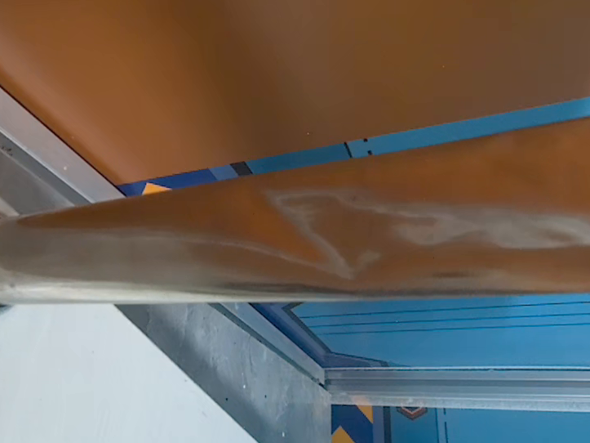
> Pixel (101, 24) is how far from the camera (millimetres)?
That's 250mm.
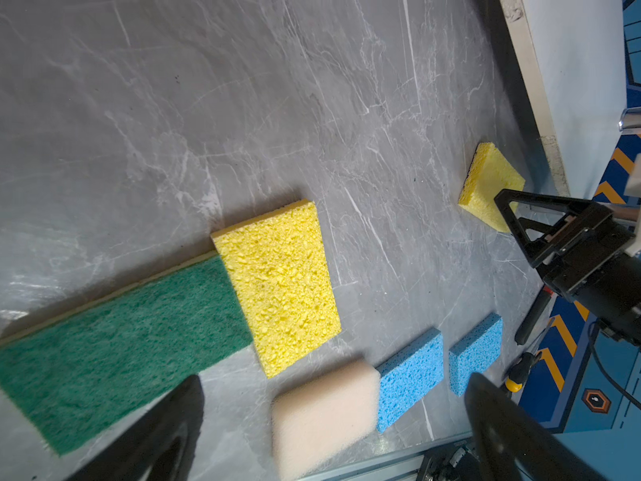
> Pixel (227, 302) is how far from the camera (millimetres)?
That's 186mm.
